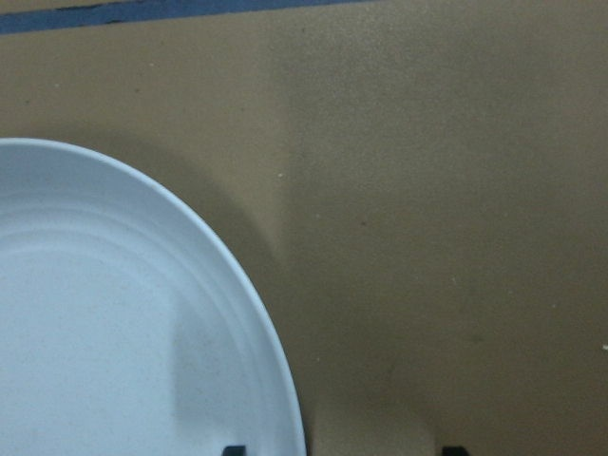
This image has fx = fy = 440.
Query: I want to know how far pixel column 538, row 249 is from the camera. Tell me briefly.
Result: 6.3 in, roughly.
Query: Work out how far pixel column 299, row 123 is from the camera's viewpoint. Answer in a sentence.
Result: It's roughly 7.0 in from the lens.
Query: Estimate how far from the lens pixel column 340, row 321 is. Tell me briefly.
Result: 6.6 in or so.
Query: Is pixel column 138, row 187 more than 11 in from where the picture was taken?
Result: nope
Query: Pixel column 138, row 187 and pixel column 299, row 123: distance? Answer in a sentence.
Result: They're about 2.6 in apart.
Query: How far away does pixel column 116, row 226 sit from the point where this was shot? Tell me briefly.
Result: Around 6.8 in.
